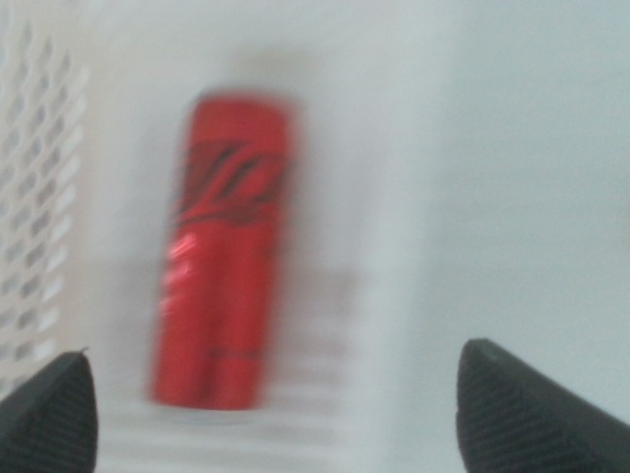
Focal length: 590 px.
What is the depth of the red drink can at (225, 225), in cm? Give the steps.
True size ≈ 13.4 cm
Edges: (203, 408), (242, 97)
Size in pixels = √((242 - 203)² + (408 - 97)²) = 313 px
Depth = focal length × true size / size in pixels = 590 × 13.4 / 313 = 25.3 cm
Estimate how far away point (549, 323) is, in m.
0.291
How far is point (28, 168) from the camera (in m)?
0.270
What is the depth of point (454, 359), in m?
0.294
